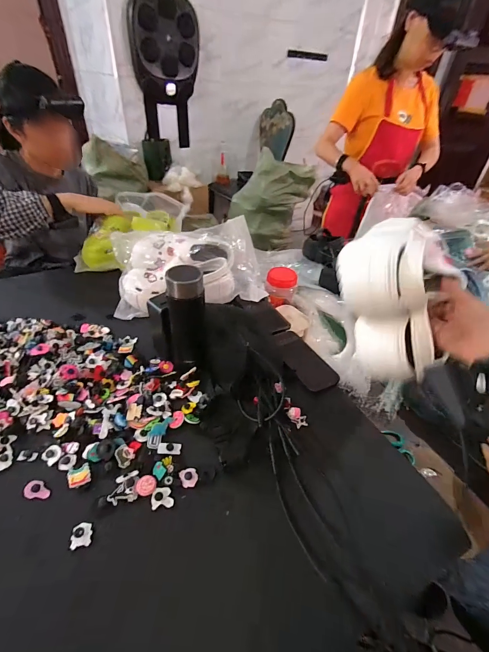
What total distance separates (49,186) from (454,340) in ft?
3.995

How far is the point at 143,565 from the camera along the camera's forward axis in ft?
1.197

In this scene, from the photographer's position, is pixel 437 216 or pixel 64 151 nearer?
pixel 64 151

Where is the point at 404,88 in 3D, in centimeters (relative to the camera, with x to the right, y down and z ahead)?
(60.1, -89.3, 113.8)

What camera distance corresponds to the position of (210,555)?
1.243 ft

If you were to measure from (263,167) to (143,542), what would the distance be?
7.886 ft

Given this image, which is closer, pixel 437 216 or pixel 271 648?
pixel 271 648

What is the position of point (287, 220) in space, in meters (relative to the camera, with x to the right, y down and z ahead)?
(0.342, -0.843, 2.415)

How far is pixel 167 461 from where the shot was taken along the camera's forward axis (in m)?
0.449

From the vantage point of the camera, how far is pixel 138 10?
1863 millimetres

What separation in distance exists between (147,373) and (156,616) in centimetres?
34.2

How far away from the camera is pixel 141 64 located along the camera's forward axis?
2.053 metres

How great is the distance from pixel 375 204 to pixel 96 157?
5.579 feet

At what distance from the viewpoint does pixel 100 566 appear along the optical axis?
14.20 inches

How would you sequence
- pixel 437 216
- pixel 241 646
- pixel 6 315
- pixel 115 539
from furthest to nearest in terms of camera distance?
pixel 437 216 → pixel 6 315 → pixel 115 539 → pixel 241 646

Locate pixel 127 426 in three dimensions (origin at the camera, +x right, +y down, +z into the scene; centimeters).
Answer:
(-18.9, 16.2, 48.9)

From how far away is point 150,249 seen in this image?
2.442 ft

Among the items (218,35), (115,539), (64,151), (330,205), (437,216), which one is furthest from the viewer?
(218,35)

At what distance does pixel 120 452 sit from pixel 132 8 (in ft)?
8.490

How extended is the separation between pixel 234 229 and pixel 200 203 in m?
1.697

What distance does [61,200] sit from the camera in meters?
0.797

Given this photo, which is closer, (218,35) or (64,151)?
(64,151)

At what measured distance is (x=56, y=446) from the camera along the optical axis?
1.503 feet
